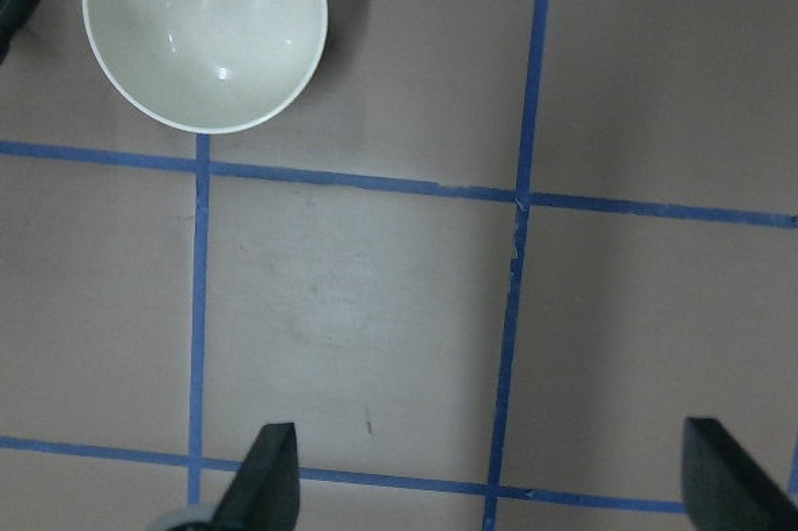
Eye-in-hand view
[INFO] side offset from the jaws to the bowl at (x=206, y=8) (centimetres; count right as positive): -18
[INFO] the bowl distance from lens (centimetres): 45
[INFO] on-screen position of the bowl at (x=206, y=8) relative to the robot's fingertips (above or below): above
